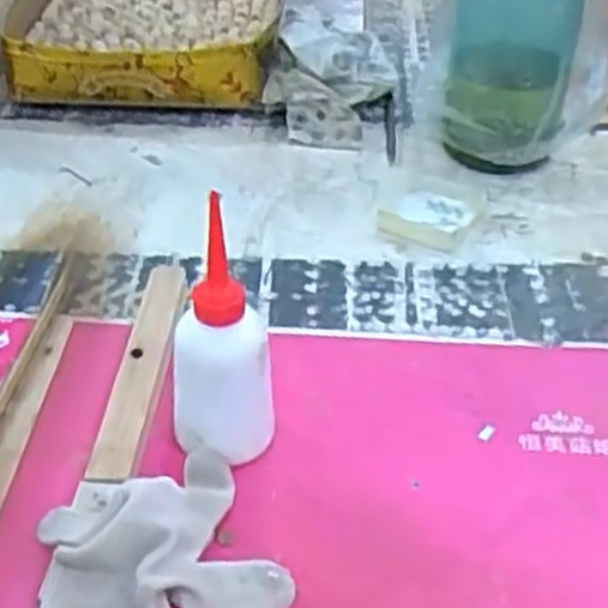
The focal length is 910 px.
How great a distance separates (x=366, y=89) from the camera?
0.93 metres

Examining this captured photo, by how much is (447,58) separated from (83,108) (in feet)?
1.20

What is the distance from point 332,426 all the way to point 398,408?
0.05 m

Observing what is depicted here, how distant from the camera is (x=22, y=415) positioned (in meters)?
0.61

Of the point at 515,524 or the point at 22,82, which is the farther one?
the point at 22,82

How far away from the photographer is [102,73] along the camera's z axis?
0.89m

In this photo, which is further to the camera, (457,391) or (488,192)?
(488,192)

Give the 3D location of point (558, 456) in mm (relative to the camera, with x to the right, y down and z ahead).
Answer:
(159, 96, 583)

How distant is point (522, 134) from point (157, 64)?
0.35 metres

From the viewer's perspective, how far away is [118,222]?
0.76 m

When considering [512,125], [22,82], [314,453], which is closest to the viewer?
[314,453]

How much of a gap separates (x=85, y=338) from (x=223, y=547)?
214 mm

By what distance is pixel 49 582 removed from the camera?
0.47 m

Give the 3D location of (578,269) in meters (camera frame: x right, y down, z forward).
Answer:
(0.215, -0.027, 0.731)

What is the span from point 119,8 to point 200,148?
318 millimetres

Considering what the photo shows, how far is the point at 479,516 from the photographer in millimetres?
544

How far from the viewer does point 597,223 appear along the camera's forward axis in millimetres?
776

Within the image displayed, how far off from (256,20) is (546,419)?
63.5 cm

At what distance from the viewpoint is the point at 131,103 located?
91.8cm

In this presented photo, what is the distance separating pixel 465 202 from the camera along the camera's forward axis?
799mm

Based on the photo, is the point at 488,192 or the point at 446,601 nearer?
the point at 446,601

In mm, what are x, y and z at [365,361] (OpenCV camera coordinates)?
(43, 40, 644)

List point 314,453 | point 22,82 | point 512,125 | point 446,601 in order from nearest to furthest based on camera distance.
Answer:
point 446,601 → point 314,453 → point 512,125 → point 22,82
